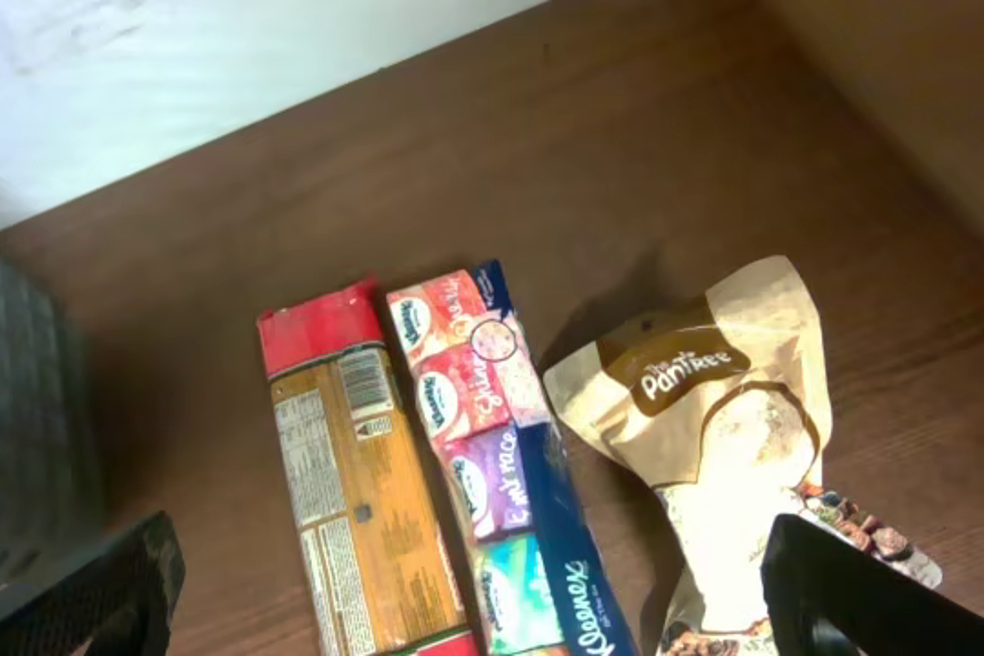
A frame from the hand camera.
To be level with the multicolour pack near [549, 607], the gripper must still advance 12.7 centimetres.
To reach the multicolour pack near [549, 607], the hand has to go right.
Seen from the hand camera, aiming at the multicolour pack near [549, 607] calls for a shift down.
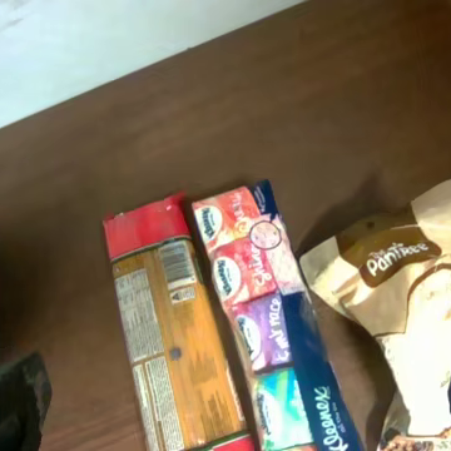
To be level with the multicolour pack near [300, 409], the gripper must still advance 13.2 centimetres.
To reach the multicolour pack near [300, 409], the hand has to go right.
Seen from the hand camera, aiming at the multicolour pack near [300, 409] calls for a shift down.
